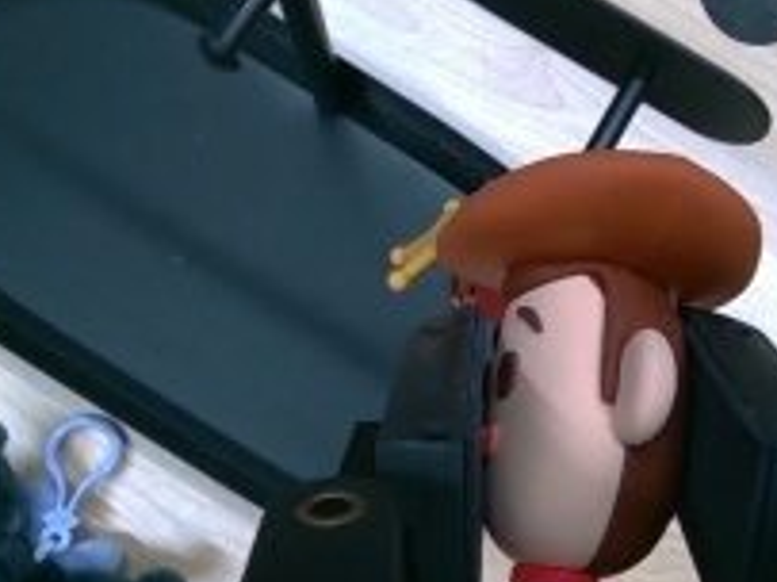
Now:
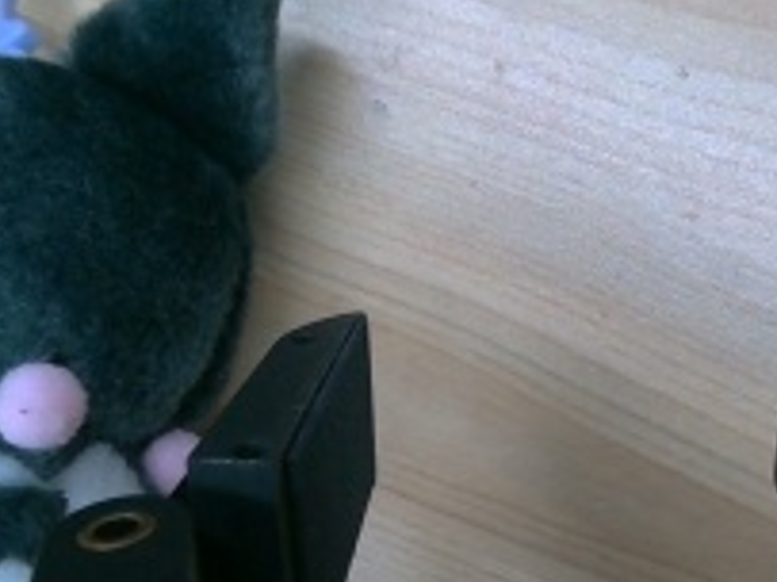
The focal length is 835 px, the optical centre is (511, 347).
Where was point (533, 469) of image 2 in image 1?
out of view
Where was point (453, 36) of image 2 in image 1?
out of view
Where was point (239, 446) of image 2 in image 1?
on the gripper
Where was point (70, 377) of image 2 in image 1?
out of view
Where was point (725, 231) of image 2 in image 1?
out of view
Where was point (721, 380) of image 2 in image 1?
out of view
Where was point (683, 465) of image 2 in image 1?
out of view
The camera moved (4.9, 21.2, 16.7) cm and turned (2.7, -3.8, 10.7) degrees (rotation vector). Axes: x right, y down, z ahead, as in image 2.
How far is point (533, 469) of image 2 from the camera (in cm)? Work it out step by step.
Same point in image 1: out of view, so can't triangulate
Depth by eye ≈ 14.1 cm
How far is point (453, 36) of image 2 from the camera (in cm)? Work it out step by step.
Same point in image 1: out of view, so can't triangulate
Depth by eye ≈ 15.0 cm
